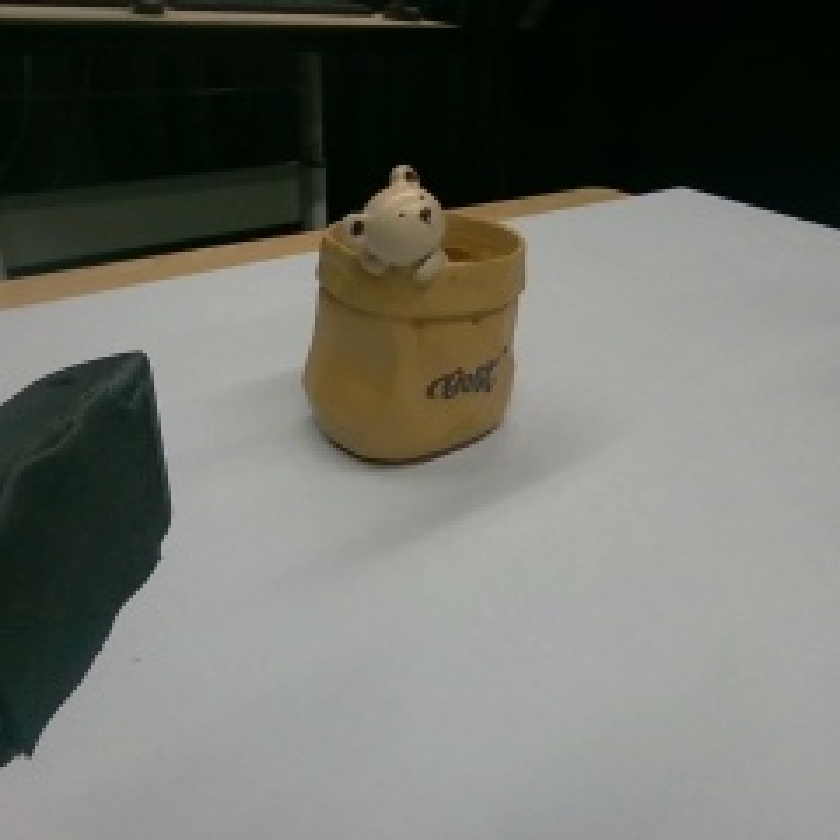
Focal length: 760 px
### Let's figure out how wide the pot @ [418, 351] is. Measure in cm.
Around 7.6 cm, I'd say.

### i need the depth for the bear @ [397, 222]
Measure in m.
The depth is 0.238 m.

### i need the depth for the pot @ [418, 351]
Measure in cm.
Approximately 26.6 cm.

